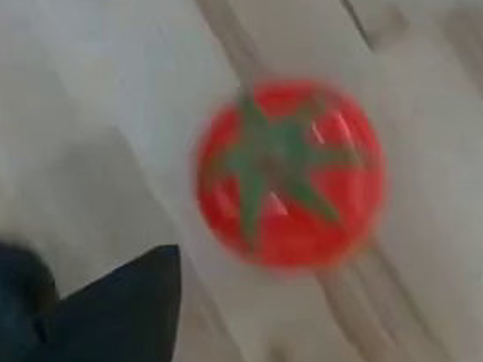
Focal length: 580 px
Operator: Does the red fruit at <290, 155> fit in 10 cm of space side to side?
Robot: Yes.
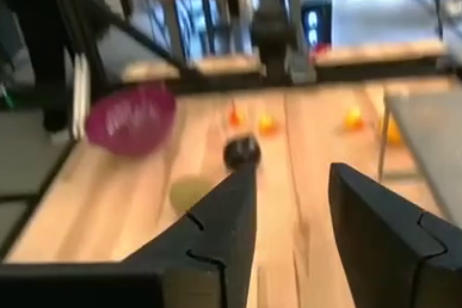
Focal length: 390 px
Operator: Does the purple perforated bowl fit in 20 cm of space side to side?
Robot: Yes.
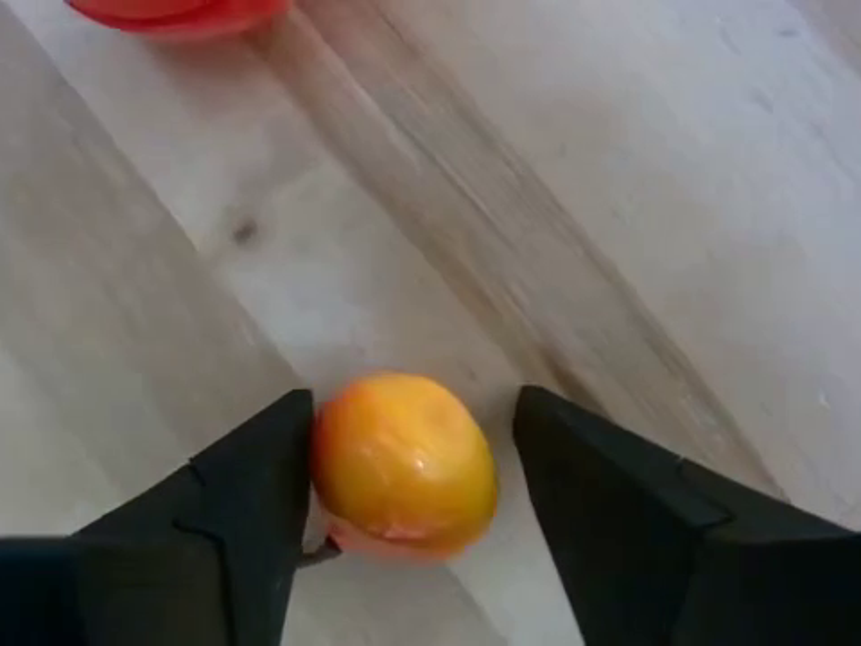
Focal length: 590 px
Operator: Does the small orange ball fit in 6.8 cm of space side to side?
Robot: Yes.
